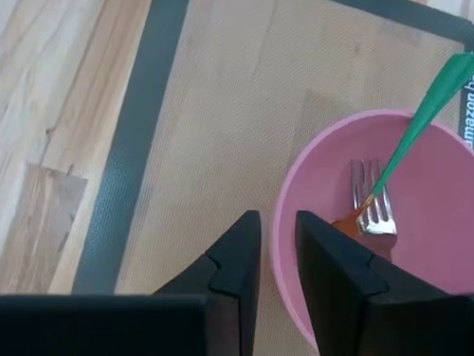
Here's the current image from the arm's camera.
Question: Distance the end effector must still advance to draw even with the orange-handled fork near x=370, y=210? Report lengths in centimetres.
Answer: 12.1 cm

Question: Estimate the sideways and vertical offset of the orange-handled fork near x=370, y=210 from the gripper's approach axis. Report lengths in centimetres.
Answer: right: 7.5 cm, down: 5.5 cm

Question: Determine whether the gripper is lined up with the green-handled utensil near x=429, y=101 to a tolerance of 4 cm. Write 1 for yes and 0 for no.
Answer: 0

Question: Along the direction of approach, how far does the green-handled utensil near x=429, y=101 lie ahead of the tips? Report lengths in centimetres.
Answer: 10.5 cm

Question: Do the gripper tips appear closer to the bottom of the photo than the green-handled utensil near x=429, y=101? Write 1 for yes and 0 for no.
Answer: 1

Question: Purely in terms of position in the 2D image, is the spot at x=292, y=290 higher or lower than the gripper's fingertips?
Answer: lower

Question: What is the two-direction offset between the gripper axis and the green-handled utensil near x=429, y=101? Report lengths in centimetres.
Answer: right: 9.5 cm, up: 2.4 cm

